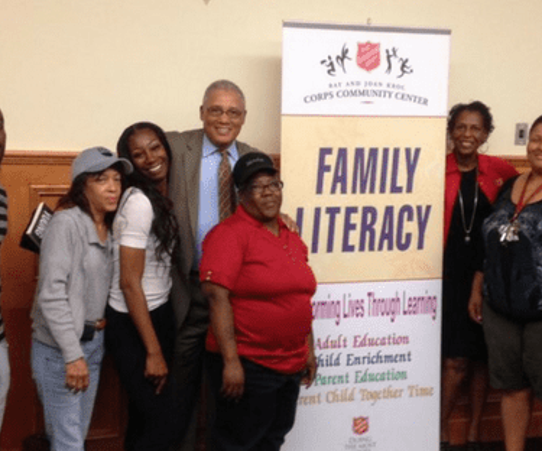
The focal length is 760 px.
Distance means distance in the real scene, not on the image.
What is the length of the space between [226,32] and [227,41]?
1.4 inches

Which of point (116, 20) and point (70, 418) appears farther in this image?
point (116, 20)

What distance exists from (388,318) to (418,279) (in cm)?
21

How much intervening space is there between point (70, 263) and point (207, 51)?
1.27m

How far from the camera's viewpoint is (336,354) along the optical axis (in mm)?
3201

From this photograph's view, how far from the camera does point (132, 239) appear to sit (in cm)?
247

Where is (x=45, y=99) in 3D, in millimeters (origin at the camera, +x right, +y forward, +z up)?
(-886, 3052, 497)

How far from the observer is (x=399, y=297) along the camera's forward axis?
10.6 feet

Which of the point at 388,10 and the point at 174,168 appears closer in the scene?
the point at 174,168

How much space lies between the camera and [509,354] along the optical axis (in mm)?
3028

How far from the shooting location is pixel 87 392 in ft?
8.23

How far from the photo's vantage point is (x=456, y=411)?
11.9 ft

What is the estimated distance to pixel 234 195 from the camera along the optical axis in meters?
2.90

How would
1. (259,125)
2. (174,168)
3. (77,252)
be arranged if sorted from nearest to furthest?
(77,252)
(174,168)
(259,125)

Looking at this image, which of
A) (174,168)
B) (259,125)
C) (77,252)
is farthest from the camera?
(259,125)

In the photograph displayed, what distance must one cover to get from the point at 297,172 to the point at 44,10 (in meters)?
1.17

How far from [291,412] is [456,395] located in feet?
3.46

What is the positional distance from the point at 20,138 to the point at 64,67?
327 millimetres

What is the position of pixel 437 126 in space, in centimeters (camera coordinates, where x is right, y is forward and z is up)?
(71, 323, 42)

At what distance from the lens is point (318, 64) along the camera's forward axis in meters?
3.09

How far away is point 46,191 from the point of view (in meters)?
3.04

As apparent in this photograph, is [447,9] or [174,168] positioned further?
[447,9]

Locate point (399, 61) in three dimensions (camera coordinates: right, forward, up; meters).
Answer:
(0.54, 3.17, 0.68)
